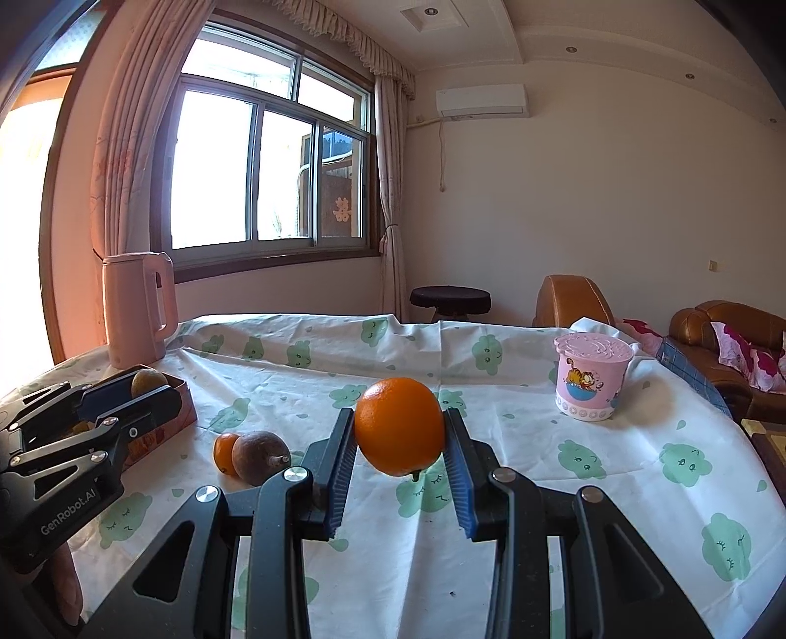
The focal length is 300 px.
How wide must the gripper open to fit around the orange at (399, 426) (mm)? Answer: 32 mm
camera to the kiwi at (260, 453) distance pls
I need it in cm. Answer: 20 cm
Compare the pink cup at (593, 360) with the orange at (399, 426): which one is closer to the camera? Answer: the orange
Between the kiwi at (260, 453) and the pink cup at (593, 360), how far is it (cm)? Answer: 33 cm
